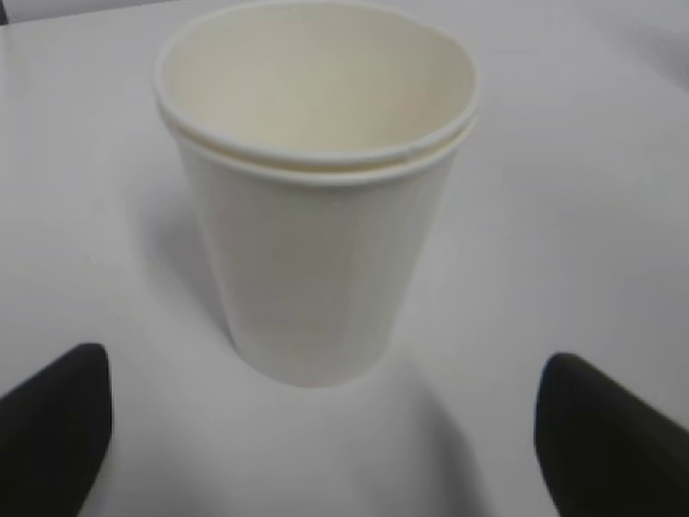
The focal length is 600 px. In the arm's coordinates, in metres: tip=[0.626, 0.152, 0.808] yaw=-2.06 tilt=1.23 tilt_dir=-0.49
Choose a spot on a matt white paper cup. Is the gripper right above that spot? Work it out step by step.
Matt white paper cup: at (317, 114)
Spot straight below the gripper: (326, 465)
Offset right in the picture ≈ -0.004 m
Offset up in the picture ≈ 0.077 m
Picture right, in the arm's axes = (cos(yaw), sin(yaw)) = (cos(-2.06), sin(-2.06)) = (-0.470, -0.883)
Picture up, in the arm's axes = (-sin(yaw), cos(yaw)) = (0.883, -0.470)
Move = offset right × picture right + offset up × picture up = -0.004 × (-0.470, -0.883) + 0.077 × (0.883, -0.470) = (0.070, -0.033) m
New position = tip + move = (0.626, 0.152) + (0.070, -0.033) = (0.696, 0.119) m
Length of the move = √(0.070² + (-0.033)²) = 0.077 m
Lined up (within 0.02 m)? 0.077 ≥ 0.02, so no
